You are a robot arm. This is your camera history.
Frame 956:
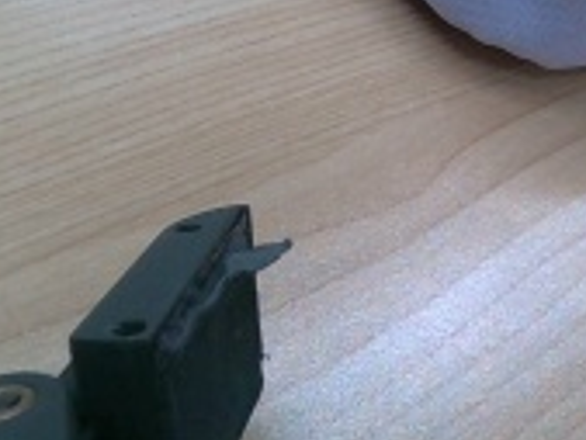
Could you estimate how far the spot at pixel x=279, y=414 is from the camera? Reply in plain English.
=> Maybe 12.1 cm.
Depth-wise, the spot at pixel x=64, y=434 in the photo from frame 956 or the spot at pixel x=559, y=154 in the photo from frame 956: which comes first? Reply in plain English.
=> It looks like the spot at pixel x=64, y=434 in the photo from frame 956 is nearer.
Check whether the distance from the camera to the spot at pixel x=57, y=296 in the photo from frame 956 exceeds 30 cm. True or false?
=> False
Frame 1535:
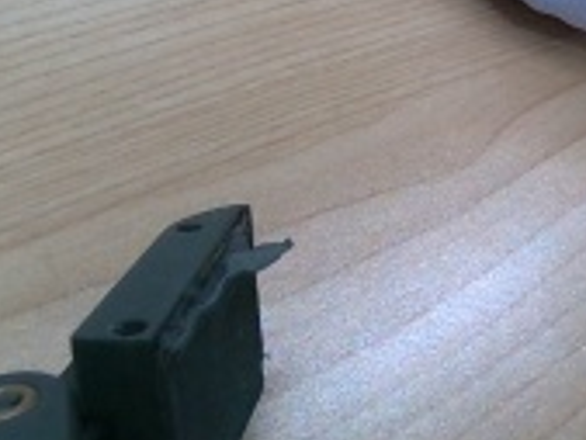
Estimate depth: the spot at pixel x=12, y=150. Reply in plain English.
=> 13.6 cm.
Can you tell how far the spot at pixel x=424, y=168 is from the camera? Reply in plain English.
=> It's about 14.0 cm away.
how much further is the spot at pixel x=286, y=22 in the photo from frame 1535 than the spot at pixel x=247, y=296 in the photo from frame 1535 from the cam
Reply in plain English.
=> That's about 6.6 cm.
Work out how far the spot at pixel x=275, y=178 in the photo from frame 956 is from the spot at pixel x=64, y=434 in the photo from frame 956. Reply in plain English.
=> ~8.7 cm
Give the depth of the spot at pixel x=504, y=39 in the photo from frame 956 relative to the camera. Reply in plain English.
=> Somewhere near 15.8 cm.
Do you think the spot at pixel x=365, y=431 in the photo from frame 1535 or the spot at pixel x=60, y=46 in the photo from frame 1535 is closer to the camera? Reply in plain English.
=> The spot at pixel x=365, y=431 in the photo from frame 1535 is the nearer one.
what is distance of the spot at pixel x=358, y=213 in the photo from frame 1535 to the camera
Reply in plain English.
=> Approximately 13.4 cm.
